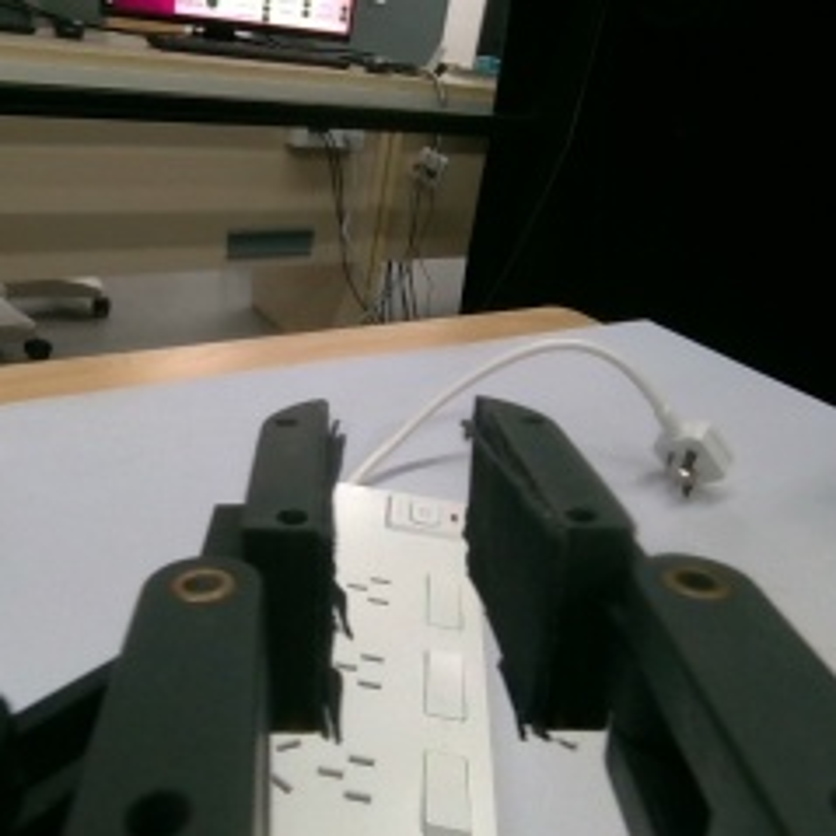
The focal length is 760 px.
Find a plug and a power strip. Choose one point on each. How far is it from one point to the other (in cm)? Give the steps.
Plug: at (690, 445), depth ≈ 43.6 cm
Power strip: at (390, 781), depth ≈ 23.1 cm
Gap across the image ≈ 21.4 cm
Depth gap = 43.6 - 23.1 = 20.5 cm
Distance = sqrt(gap across the image^2 + depth gap^2) = sqrt(21.4^2 + 20.5^2) = 29.6 cm
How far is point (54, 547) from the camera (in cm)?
34.6
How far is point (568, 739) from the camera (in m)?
0.283
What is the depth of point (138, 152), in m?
1.433
